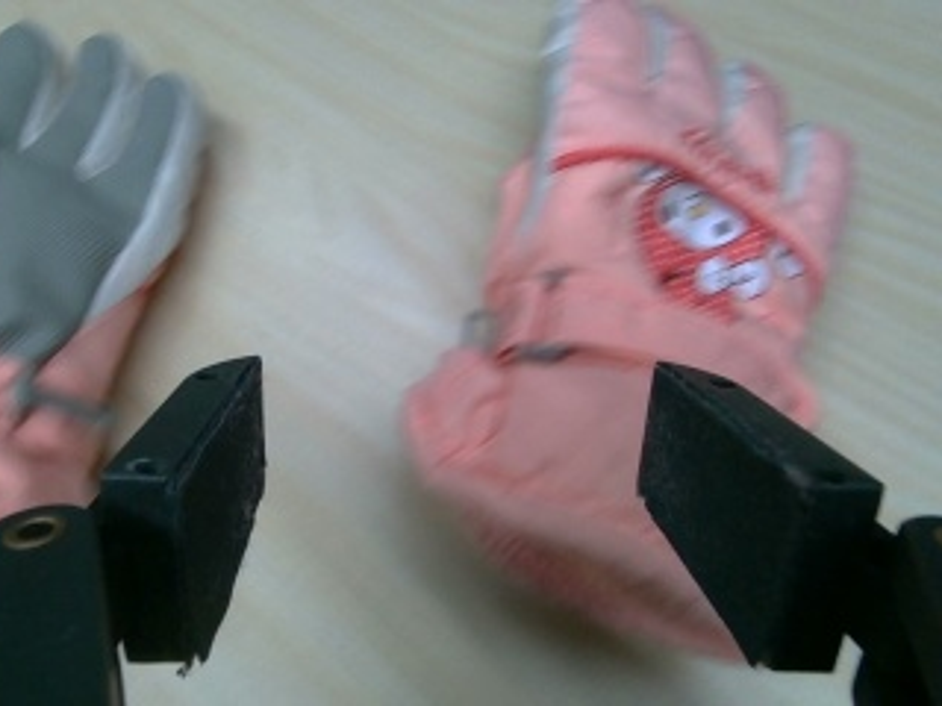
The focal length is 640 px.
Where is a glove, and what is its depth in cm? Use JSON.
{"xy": [675, 204], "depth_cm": 16.3}
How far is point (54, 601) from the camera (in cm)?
5.5
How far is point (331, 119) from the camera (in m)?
0.249
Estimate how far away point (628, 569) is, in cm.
12.8
